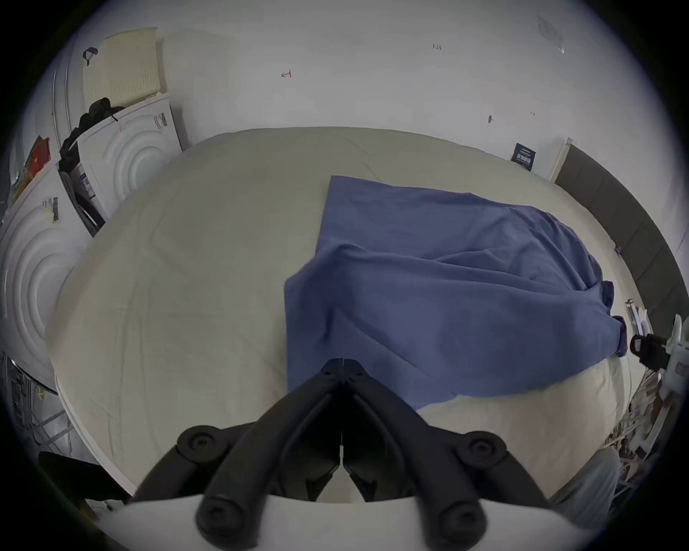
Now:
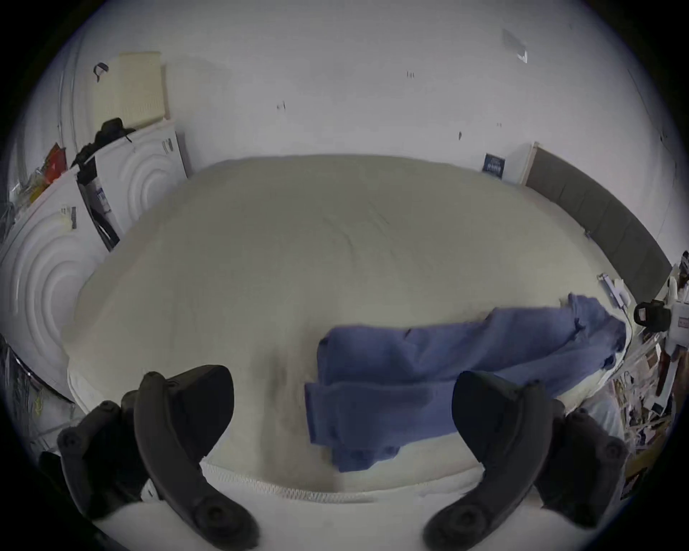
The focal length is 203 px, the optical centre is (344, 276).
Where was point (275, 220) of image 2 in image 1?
[254, 207]
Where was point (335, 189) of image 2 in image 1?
[340, 166]
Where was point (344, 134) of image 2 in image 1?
[358, 106]
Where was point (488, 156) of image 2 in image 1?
[518, 146]
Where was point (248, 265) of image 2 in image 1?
[205, 275]
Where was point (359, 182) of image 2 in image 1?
[372, 159]
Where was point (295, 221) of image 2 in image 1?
[280, 208]
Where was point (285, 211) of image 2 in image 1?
[270, 193]
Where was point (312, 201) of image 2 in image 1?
[308, 180]
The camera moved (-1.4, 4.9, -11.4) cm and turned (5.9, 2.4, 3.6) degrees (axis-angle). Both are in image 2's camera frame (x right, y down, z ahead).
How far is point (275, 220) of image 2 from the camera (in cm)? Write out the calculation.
Match in image 1: (254, 207)
Lens distortion: too large to triangulate
Estimated depth ≈ 41.1 cm
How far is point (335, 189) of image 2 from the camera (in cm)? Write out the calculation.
Match in image 1: (340, 166)
Lens distortion: too large to triangulate
Estimated depth ≈ 53.4 cm
